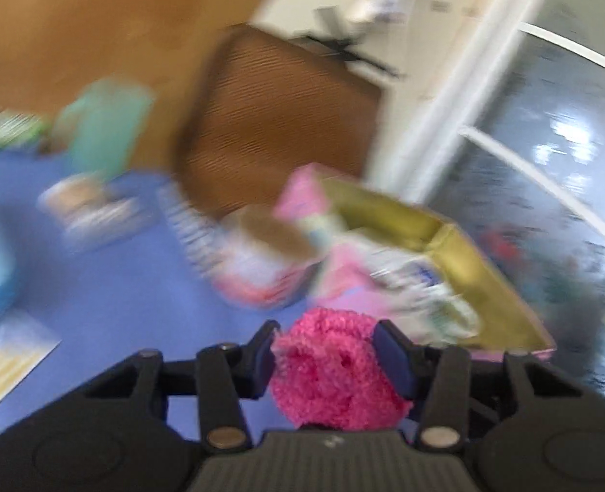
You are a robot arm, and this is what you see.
<question>Check: the round tin at (267, 262) nearer than 380 mm to camera? Return a boolean.</question>
<answer>true</answer>
<question>Compared with the spot at (410, 144), is the spot at (82, 23) closer to the camera? Return a boolean.</question>
<answer>true</answer>
<question>Guess how far the spot at (306, 92) is from the lens.</question>
<answer>526 mm</answer>
<question>Estimate the distance between the camera and the mint-green cup at (106, 126).</question>
<answer>349 mm</answer>
<question>distance from camera to the spot at (295, 189)?</question>
<answer>457 mm</answer>
